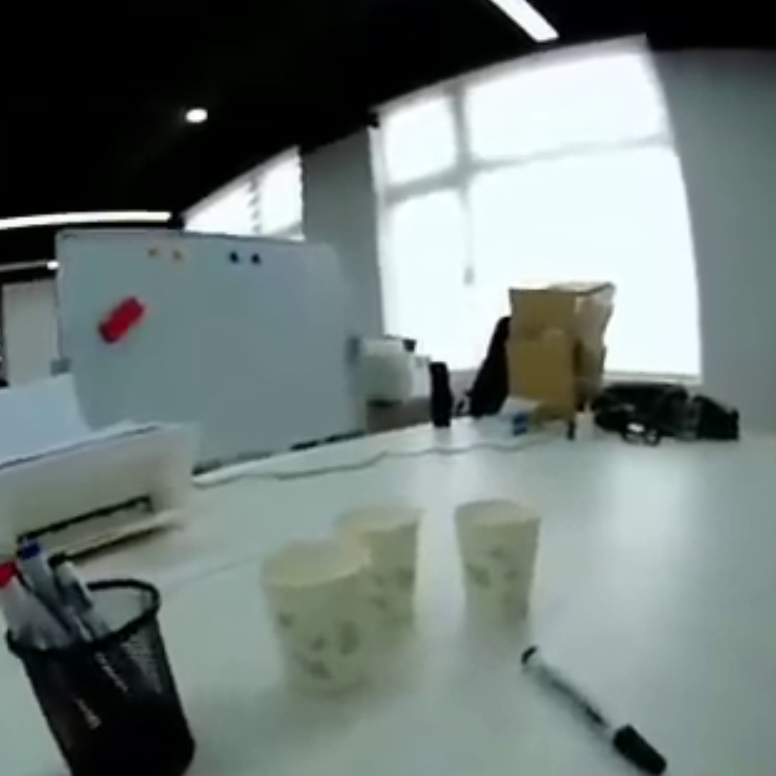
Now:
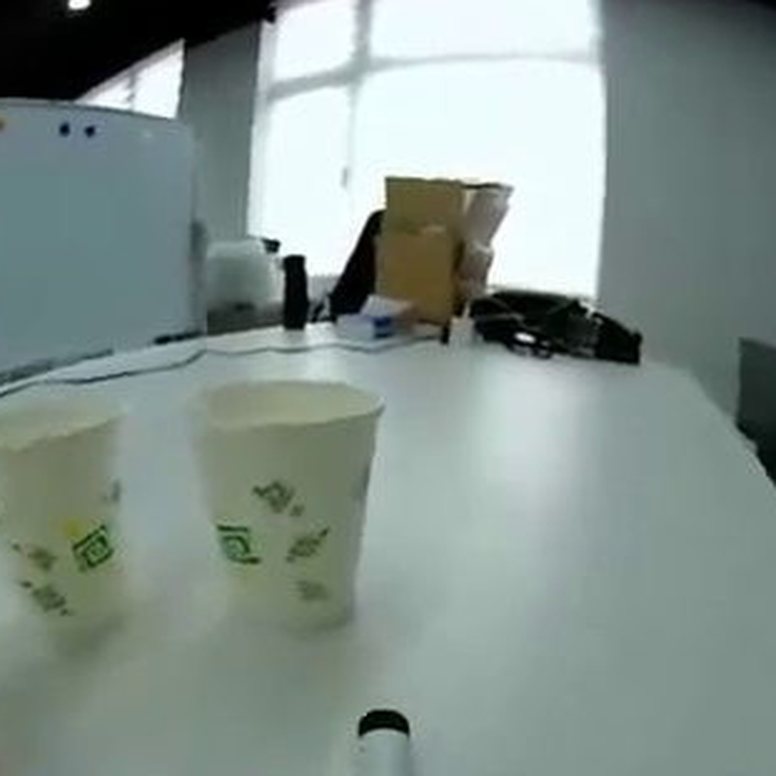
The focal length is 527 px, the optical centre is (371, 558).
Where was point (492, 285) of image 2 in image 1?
[607, 377]
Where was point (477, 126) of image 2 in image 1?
[577, 219]
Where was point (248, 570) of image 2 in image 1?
[485, 586]
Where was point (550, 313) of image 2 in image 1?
[656, 402]
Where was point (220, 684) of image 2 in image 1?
[474, 637]
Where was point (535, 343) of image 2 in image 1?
[645, 431]
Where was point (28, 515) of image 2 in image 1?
[383, 558]
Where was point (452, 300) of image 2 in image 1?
[574, 395]
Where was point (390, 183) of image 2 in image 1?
[513, 294]
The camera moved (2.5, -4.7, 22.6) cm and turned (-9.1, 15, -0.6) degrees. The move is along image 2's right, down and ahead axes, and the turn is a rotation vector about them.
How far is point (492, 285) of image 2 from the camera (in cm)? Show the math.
Same point in image 1: (607, 377)
Lens distortion: too large to triangulate
Depth ≈ 196.5 cm
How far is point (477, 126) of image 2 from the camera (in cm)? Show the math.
Same point in image 1: (577, 219)
Lens distortion: too large to triangulate
Depth ≈ 164.2 cm
